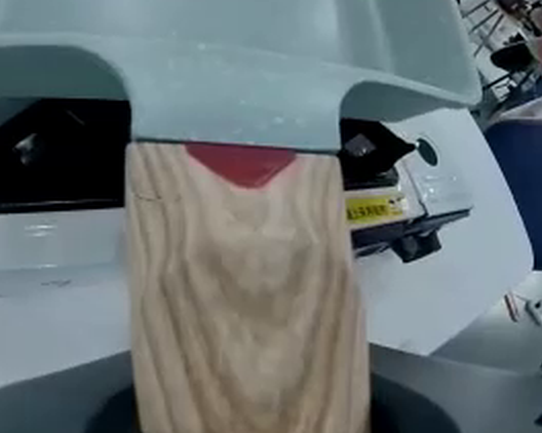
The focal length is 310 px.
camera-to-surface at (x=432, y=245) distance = 21.4cm
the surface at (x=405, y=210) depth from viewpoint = 18.6cm
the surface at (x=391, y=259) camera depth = 28.1cm
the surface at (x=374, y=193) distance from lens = 18.0cm
